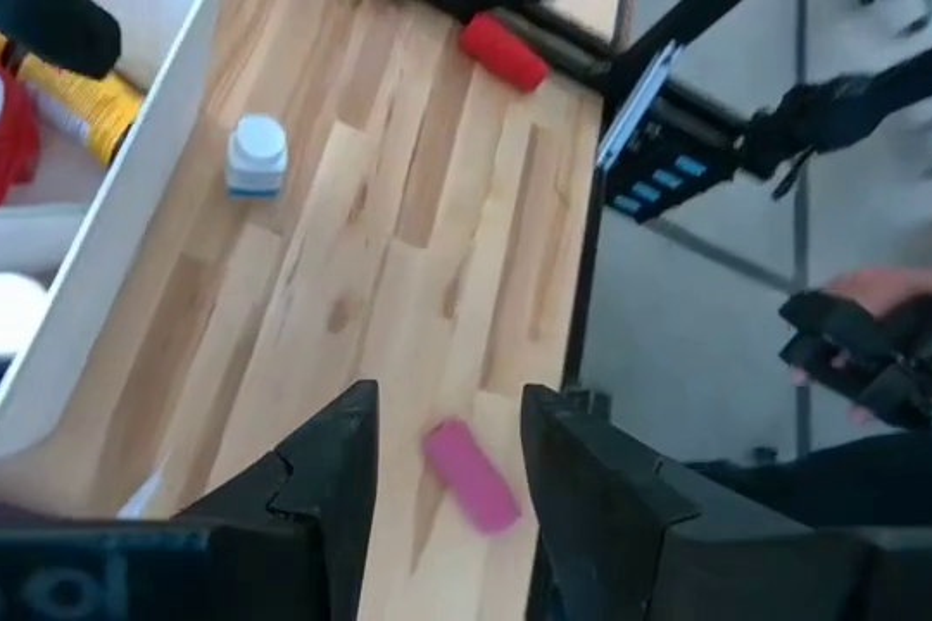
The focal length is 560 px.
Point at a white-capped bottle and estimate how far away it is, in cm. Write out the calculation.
Position in the image: (256, 145)
Opposite edges: (228, 156), (287, 156)
Span in the image = 287 − 228 = 59 px
Real span ≈ 4.8 cm
Distance = focal length × real span / span in the image = 560 × 4.8 / 59 = 45.6 cm
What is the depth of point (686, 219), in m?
1.937
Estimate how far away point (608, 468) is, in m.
0.071
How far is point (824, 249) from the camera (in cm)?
218.4
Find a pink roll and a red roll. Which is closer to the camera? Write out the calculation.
Pink roll: at (463, 466), depth ≈ 50.8 cm
Red roll: at (491, 43), depth ≈ 64.9 cm
Depths: 50.8 < 64.9
Closer: pink roll
